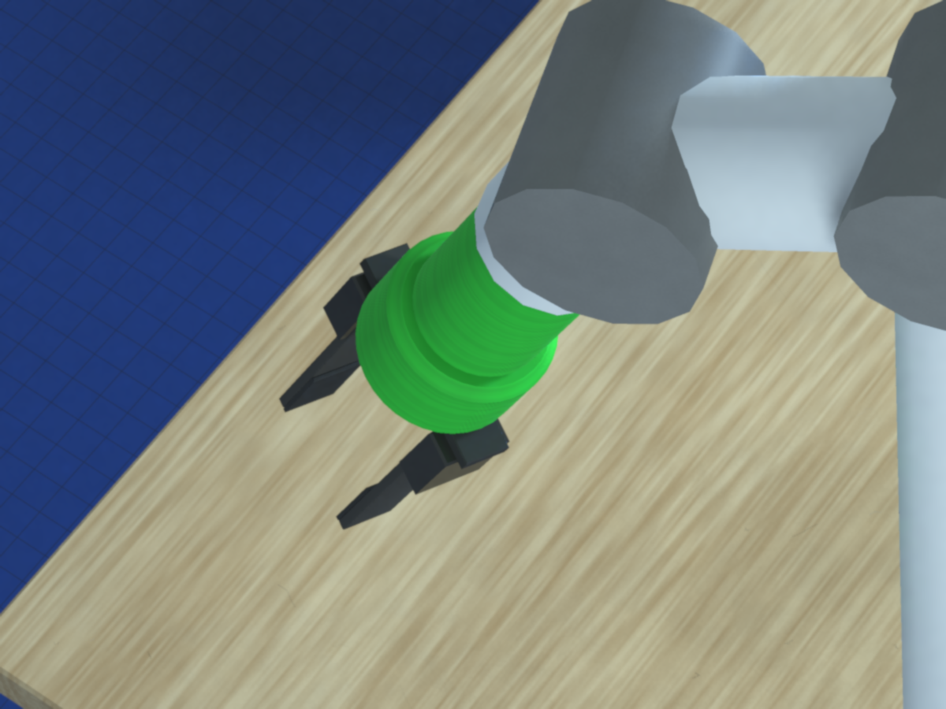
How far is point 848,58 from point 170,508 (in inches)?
17.81

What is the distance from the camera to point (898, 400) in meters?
1.423

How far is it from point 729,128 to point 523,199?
7.2cm

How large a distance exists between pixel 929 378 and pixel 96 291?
5.933ft

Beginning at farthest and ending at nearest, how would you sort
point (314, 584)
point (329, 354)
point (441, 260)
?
point (314, 584), point (329, 354), point (441, 260)

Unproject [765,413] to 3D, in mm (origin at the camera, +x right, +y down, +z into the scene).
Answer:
(150, 30, 2042)

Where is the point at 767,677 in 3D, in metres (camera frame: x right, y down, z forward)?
(0.145, 0.159, 1.963)

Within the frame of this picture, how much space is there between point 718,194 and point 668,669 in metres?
0.678

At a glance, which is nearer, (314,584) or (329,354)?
(329,354)

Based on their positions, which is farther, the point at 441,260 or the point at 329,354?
the point at 329,354

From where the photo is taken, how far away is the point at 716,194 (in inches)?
52.00

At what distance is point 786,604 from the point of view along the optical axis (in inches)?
78.11

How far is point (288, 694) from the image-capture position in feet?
6.423

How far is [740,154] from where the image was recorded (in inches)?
51.79

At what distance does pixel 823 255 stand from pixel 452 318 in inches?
26.60

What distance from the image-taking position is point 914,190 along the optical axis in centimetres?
127.0

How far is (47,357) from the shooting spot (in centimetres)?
310.0

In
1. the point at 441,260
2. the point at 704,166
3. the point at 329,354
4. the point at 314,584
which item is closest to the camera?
the point at 704,166

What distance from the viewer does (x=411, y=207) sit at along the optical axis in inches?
82.99

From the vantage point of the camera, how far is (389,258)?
60.13 inches

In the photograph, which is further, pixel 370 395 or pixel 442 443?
pixel 370 395

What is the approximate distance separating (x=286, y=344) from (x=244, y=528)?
0.361ft

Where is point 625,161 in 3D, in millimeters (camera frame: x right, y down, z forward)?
(50, -64, 1314)
